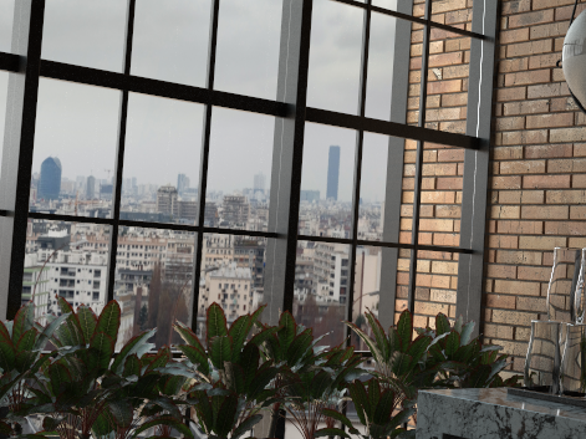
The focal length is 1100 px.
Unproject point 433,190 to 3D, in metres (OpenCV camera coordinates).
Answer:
(0.68, -0.14, 5.30)

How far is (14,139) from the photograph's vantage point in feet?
12.9

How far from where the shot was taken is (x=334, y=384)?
4.32 meters

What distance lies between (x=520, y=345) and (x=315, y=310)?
107 cm

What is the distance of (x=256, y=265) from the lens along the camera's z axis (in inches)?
183

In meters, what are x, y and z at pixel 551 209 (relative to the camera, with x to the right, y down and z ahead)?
(1.21, -0.05, 5.13)

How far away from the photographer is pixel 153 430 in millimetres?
4334

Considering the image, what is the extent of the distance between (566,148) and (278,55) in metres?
1.44

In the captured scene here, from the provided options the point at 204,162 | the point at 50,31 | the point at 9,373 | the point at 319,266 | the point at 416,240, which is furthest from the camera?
the point at 416,240

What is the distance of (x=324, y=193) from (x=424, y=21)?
3.38 ft

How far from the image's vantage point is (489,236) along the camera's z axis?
5414mm

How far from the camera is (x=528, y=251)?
5.23 m

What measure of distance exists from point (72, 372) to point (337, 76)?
6.34ft

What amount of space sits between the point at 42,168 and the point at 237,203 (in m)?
0.88

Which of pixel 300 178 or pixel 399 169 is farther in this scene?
pixel 399 169

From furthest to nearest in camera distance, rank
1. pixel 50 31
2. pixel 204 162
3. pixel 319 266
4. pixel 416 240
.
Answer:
pixel 416 240 → pixel 319 266 → pixel 204 162 → pixel 50 31

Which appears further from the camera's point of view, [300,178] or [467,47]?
[467,47]

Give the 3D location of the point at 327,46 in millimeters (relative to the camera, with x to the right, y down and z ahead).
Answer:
(154, -766, 4872)

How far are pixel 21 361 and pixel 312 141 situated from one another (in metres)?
1.87

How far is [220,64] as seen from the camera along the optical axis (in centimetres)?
452

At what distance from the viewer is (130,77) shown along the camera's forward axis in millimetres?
4228

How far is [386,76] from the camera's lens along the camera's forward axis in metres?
5.09

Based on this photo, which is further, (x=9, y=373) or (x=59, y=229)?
(x=59, y=229)
